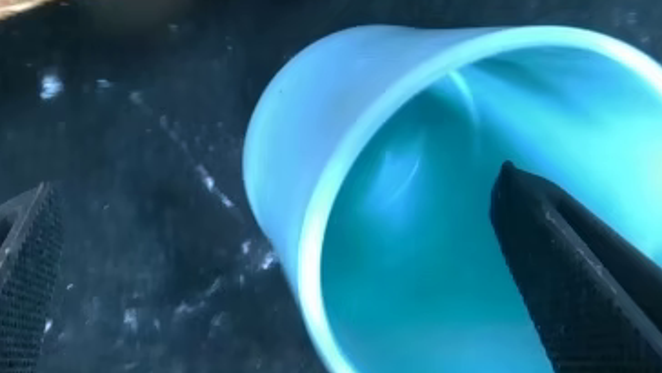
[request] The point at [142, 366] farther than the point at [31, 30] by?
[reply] Looks like 40 mm.
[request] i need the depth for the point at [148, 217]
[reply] 184 mm or so.
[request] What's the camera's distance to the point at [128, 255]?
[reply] The depth is 185 mm.
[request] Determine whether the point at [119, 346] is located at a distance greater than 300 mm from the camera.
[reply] no
